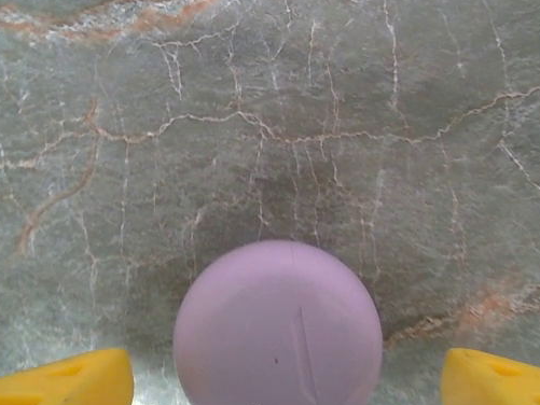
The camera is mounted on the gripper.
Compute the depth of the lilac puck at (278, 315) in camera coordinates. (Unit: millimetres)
88
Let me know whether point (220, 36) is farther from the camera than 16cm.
No.
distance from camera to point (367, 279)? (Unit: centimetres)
11.1
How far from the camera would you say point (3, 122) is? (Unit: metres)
0.113
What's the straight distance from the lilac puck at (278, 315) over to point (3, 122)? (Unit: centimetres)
8.9
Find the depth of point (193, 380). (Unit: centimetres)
9.0
